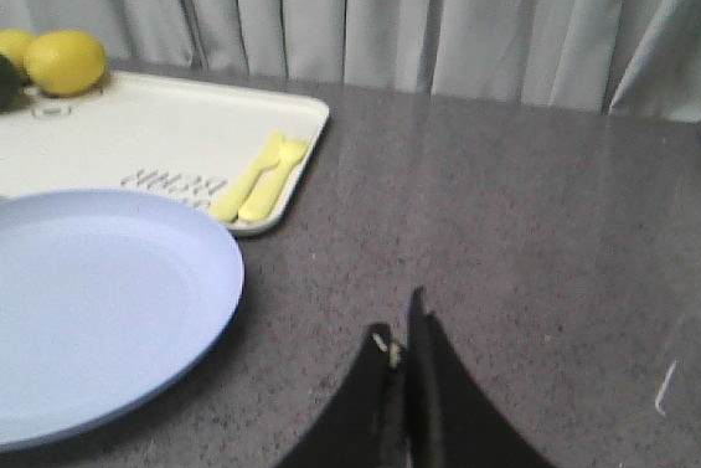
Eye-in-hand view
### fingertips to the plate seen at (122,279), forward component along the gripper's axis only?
0.276 m.

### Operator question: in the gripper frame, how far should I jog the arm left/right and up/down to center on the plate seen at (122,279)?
Left: 0.190 m and down: 0.128 m.

